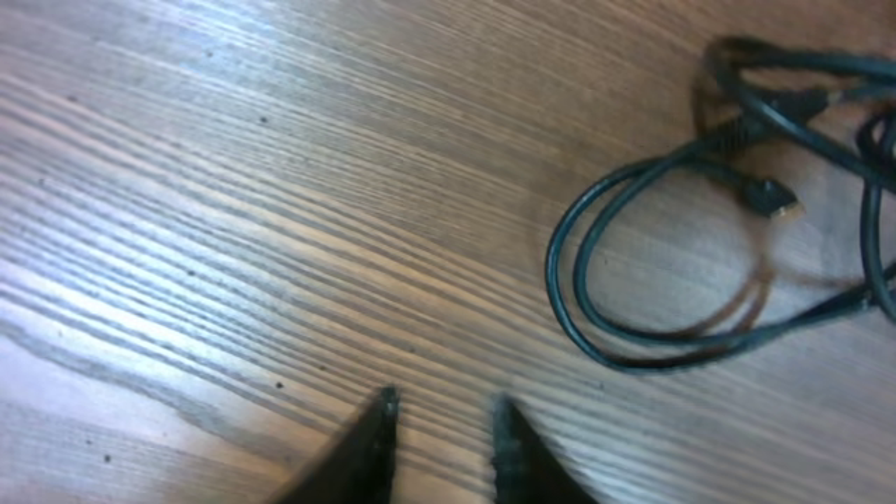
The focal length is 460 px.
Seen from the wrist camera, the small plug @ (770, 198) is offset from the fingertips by 0.15 m to the right.
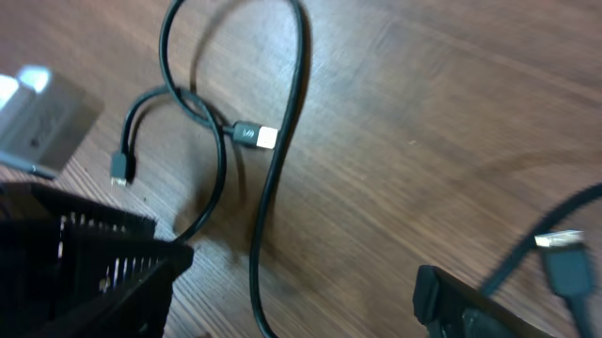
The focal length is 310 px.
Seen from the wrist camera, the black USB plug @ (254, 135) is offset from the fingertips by 0.03 m to the left.
